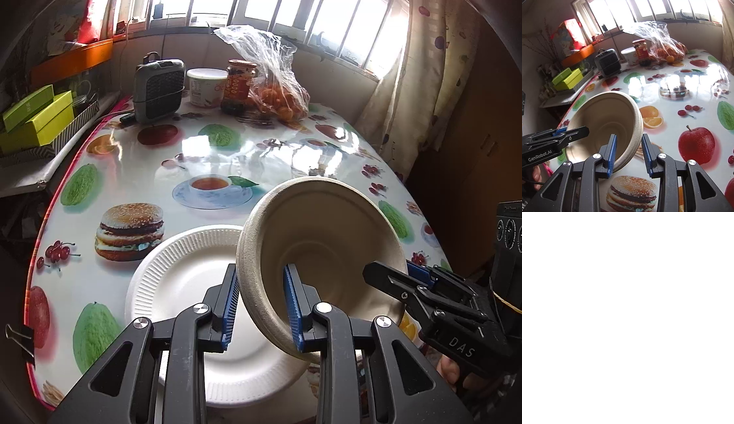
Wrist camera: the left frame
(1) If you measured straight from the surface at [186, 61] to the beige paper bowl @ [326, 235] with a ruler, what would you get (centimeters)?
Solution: Approximately 69.8 centimetres
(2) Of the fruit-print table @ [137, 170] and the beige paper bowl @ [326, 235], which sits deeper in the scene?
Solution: The fruit-print table
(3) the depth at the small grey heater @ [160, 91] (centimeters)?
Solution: Approximately 30.1 centimetres
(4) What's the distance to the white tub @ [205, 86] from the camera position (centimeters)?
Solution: Approximately 38.8 centimetres
